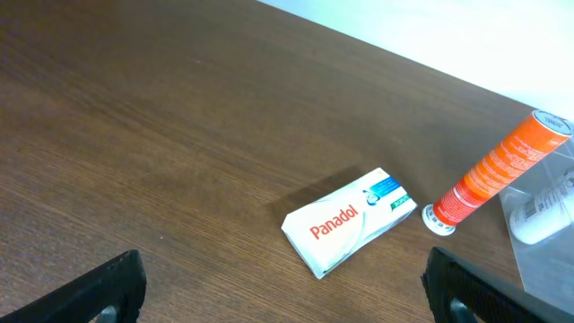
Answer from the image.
Operator: Which half of a non-mirrored copy of this photo contains the orange tube, left or right?
A: right
B: left
Robot: A
Operator: Cutting the print down the middle and keeping only the right piece, would you still have most of the orange tube?
A: yes
B: no
Robot: A
